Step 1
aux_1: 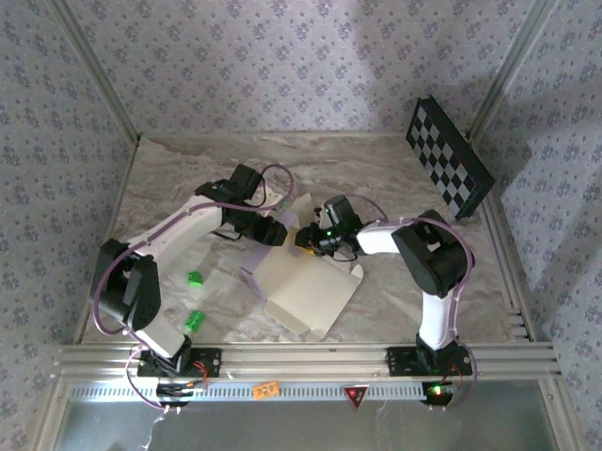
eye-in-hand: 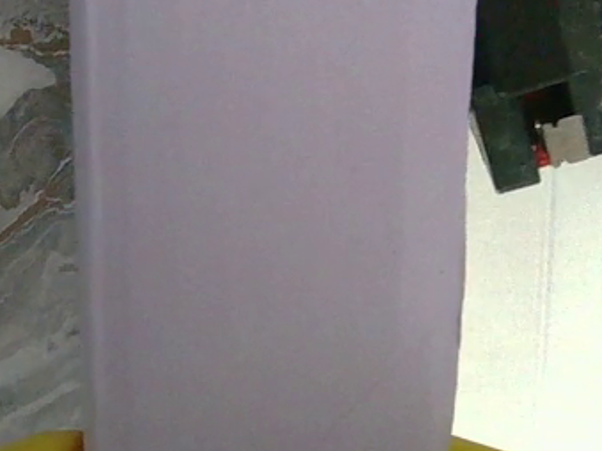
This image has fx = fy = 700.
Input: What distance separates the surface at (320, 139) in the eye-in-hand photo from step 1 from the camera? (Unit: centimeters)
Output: Approximately 6 cm.
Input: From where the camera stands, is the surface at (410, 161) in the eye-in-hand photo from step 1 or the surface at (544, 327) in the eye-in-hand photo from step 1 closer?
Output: The surface at (410, 161) in the eye-in-hand photo from step 1.
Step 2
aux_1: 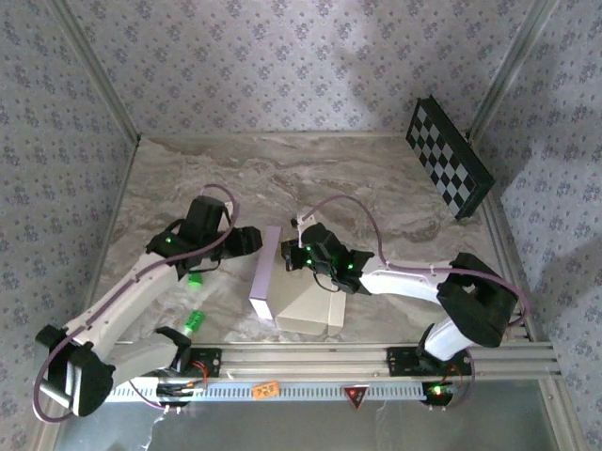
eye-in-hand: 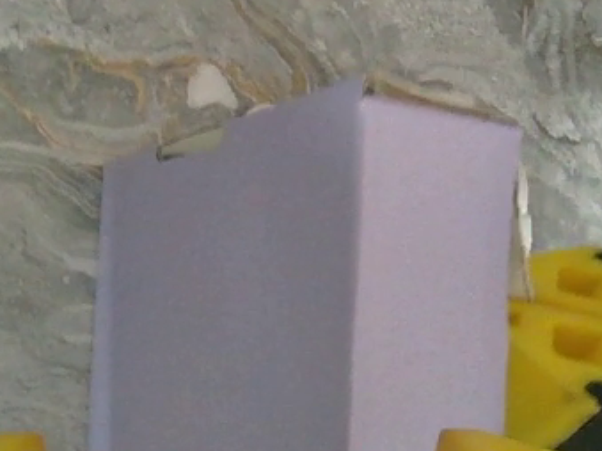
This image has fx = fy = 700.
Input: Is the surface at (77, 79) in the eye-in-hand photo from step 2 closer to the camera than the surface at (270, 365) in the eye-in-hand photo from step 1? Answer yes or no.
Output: No.
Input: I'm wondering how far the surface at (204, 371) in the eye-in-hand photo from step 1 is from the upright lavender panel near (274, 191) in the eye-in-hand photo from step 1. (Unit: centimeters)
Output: Approximately 2 cm.
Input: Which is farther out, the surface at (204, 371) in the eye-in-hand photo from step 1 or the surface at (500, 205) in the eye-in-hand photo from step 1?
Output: The surface at (500, 205) in the eye-in-hand photo from step 1.
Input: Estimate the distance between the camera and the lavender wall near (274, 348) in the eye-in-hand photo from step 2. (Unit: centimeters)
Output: Approximately 14 cm.
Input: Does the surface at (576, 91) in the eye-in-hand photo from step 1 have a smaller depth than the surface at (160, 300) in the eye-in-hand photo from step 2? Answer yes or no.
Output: Yes.
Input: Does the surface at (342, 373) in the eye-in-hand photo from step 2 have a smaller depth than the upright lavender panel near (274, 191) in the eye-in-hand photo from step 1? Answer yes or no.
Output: No.
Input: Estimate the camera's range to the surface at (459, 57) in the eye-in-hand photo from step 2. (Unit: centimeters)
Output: Approximately 34 cm.
